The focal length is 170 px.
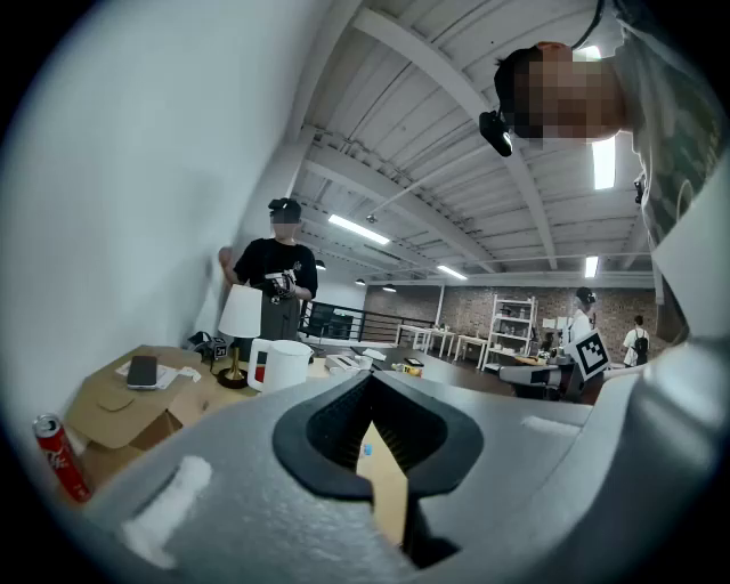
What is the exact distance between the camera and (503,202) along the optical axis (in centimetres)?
209.5

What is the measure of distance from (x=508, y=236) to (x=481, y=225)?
0.700 metres

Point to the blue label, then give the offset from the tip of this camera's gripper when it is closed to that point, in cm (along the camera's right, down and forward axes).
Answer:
(366, 448), offset (-1.0, 41.7, 28.6)

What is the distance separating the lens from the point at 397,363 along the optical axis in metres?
1.310

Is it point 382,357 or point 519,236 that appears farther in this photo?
point 519,236

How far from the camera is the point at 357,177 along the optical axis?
2040 mm

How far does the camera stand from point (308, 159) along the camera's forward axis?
173.4 cm

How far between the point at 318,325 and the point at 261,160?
124.47 inches

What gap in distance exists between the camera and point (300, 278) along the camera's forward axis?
1064 millimetres

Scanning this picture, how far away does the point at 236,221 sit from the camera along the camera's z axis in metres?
1.018

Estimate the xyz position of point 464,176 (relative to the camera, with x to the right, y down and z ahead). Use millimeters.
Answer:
(1322, -1529, 1913)

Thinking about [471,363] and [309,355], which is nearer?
[309,355]

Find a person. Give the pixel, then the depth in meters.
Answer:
(281, 274), 0.802 meters

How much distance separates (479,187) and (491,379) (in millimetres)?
2447

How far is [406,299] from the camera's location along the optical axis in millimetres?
6035

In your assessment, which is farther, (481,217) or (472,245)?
(472,245)

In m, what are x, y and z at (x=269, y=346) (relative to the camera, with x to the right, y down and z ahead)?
(-0.305, 0.181, 0.481)

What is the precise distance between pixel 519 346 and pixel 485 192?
3640 millimetres

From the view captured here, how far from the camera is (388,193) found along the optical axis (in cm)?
227.4
